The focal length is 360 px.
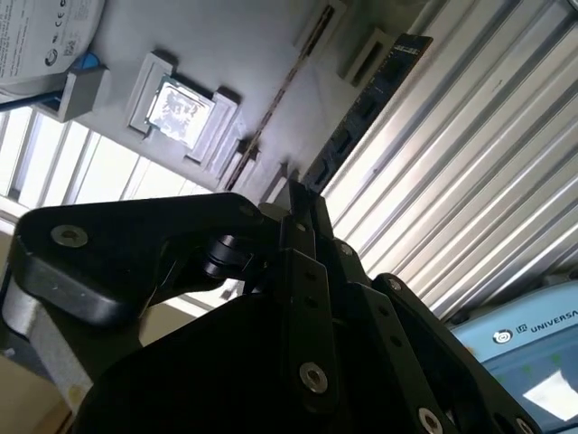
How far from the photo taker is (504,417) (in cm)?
7.5

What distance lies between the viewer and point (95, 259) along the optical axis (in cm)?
7.0

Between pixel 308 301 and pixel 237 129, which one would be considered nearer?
pixel 308 301

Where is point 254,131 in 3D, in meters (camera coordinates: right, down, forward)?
(-0.024, -0.061, 0.256)

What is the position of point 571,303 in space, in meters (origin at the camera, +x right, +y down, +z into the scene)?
(0.246, 0.075, 0.307)

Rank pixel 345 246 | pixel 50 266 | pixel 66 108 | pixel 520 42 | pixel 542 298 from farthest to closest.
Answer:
pixel 542 298 → pixel 520 42 → pixel 66 108 → pixel 345 246 → pixel 50 266

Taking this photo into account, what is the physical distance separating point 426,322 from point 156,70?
216 mm

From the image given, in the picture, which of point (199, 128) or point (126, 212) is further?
point (199, 128)

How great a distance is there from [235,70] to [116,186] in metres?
0.14

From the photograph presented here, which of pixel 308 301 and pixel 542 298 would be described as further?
pixel 542 298

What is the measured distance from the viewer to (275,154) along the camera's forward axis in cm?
26.5

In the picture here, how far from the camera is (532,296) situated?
0.31m

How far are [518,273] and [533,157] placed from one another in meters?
0.12

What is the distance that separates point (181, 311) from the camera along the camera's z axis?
39.5 cm

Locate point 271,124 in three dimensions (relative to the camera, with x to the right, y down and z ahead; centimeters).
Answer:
(-1.2, -6.6, 25.4)

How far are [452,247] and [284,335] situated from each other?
289 millimetres

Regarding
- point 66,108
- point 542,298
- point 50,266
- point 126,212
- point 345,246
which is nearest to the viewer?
point 50,266

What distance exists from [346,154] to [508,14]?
184mm

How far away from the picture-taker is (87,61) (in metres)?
0.23

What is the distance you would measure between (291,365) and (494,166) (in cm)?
28.1

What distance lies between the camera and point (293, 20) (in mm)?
223

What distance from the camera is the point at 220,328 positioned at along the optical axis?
0.246 ft

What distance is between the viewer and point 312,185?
0.15m
